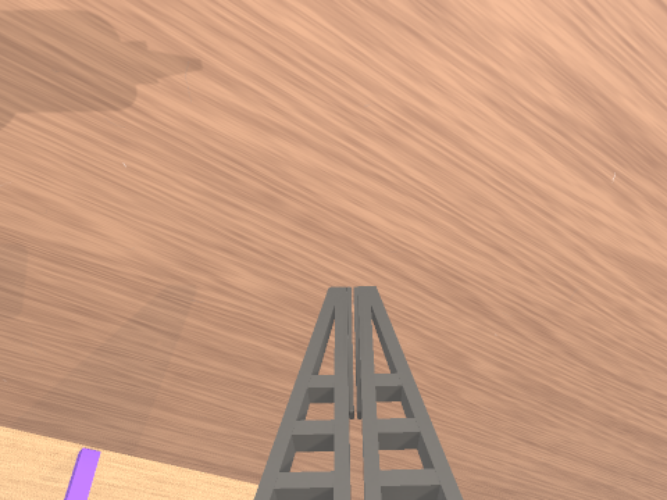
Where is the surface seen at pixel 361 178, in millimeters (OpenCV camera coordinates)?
(14, -34, 272)

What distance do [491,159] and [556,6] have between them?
0.073m

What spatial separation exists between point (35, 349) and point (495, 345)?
1.017ft

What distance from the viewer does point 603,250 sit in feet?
1.013

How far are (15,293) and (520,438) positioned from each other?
0.408 m

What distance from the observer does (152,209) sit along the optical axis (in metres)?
0.288

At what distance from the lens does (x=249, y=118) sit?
24.7cm

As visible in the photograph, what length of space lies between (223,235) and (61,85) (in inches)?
4.09

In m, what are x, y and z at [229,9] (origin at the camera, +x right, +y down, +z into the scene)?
(-0.038, -0.089, 0.211)

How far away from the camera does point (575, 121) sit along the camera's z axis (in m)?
0.246

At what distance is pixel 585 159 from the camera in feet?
0.856

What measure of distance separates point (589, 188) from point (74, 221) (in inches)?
10.23

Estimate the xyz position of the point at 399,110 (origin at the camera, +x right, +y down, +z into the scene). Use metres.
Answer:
(0.028, -0.060, 0.243)

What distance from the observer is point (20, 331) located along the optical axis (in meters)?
0.372

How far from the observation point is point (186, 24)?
21.5cm

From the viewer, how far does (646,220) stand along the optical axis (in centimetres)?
29.1

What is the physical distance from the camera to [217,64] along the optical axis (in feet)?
0.747

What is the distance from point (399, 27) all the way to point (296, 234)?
0.405 feet
